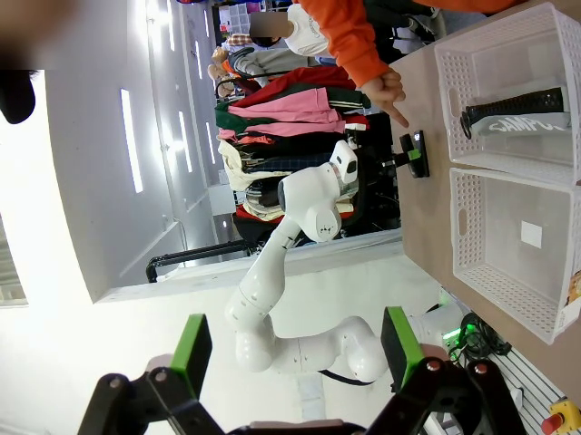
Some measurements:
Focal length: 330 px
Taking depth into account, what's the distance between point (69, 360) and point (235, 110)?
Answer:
2.317 m
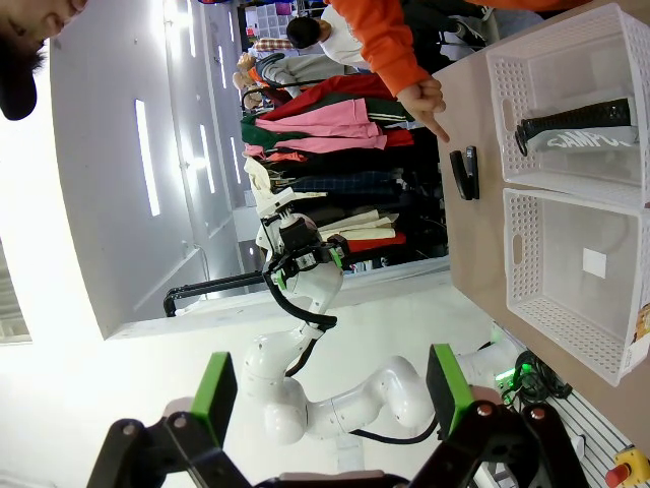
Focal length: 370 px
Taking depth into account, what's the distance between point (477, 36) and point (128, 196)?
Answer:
2.696 m
